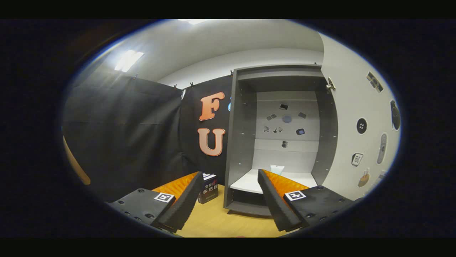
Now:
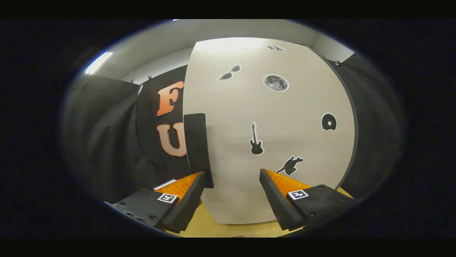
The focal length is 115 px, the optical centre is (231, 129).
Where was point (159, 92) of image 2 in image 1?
[202, 99]
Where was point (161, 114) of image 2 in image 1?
[203, 120]
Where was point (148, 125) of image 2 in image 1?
[190, 127]
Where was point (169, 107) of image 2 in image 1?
[210, 114]
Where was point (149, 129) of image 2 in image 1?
[190, 131]
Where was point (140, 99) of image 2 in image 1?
[183, 103]
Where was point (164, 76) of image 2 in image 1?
[205, 85]
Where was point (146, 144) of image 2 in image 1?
[185, 143]
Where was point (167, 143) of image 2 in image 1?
[204, 144]
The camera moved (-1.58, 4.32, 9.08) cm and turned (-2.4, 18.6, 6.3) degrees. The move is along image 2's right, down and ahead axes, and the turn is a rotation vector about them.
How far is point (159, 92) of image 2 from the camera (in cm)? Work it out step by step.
Same point in image 1: (202, 99)
Lens distortion: too large to triangulate
Depth by eye ~ 89.9 cm
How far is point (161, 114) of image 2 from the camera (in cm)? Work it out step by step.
Same point in image 1: (203, 120)
Lens distortion: too large to triangulate
Depth by eye ~ 87.5 cm
